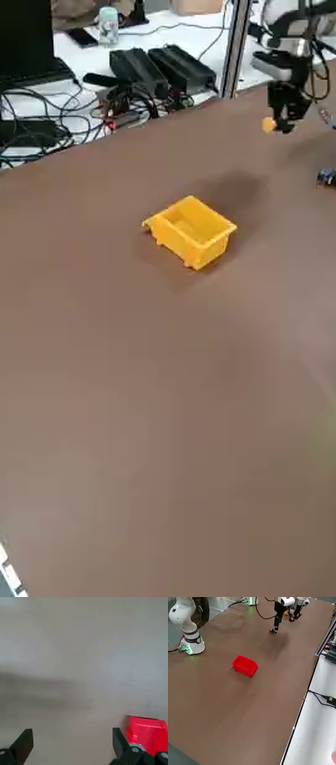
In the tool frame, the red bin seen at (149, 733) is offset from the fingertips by 23 centimetres right, 15 centimetres down and 28 centimetres forward.
